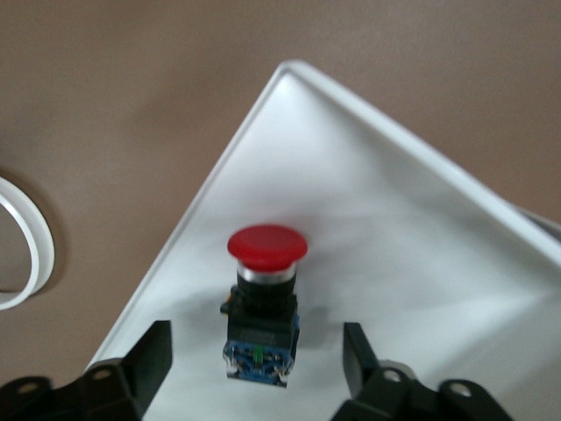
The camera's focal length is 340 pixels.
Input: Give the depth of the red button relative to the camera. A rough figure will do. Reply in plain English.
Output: 17 cm, roughly.
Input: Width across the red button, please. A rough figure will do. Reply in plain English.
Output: 4 cm or so.
